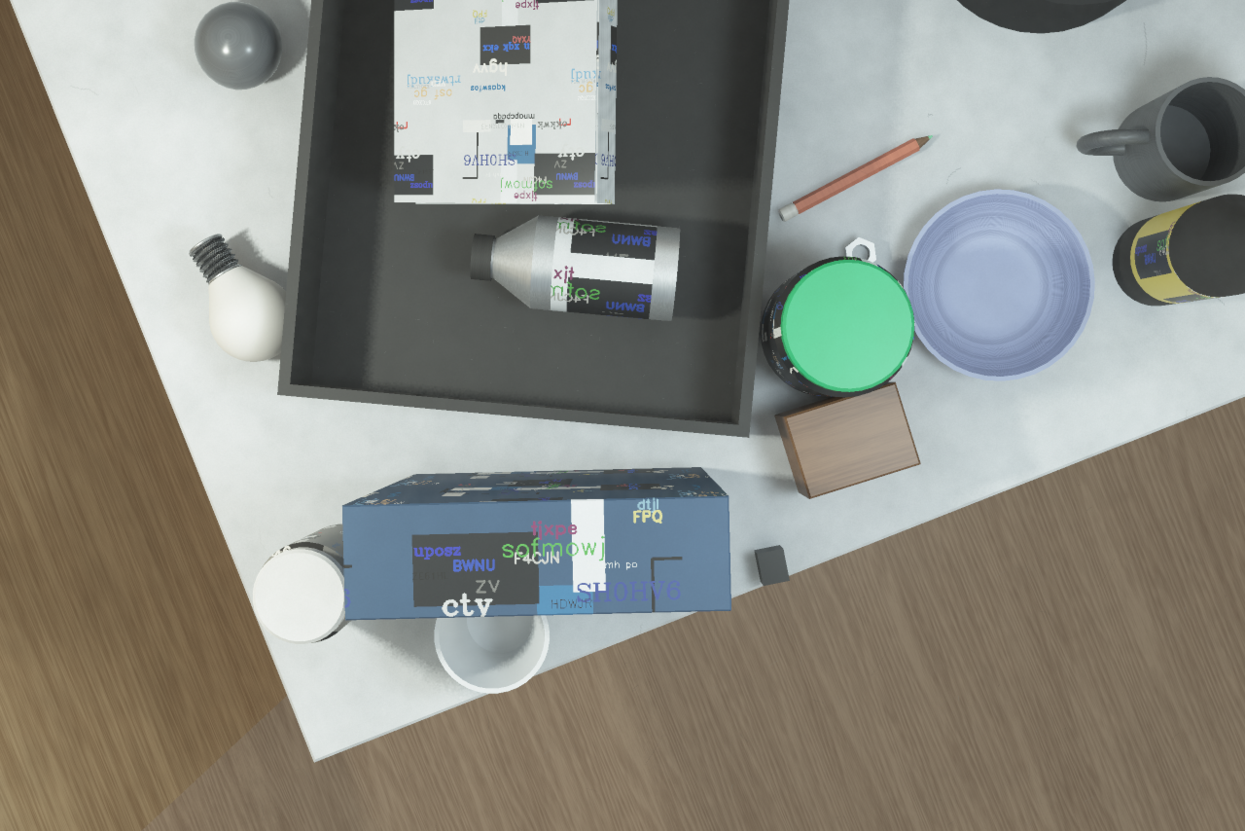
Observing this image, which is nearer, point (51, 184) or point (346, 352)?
point (346, 352)

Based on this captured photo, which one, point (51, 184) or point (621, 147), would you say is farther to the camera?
point (51, 184)

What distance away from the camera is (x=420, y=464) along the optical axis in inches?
43.89

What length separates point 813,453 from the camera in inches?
41.20

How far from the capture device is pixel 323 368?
3.643 feet

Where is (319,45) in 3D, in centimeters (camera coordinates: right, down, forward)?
(-19.1, -23.3, 103.5)

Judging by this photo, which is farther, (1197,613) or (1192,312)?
(1197,613)

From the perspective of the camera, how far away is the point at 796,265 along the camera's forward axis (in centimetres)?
111.2

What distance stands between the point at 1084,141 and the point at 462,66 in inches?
15.71

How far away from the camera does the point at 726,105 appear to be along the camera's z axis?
1107mm

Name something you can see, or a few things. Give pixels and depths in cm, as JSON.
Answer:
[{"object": "box", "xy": [538, 545], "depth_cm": 82.5}, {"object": "mug", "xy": [1186, 137], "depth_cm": 110.7}]

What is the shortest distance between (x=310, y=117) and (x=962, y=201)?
16.78 inches

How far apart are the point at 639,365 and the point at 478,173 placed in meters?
0.18

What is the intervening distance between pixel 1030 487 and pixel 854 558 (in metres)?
0.22

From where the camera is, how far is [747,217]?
1109 millimetres

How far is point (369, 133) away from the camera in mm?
1107

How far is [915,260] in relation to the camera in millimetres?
1090

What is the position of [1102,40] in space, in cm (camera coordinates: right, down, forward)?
(32.5, -25.3, 111.0)
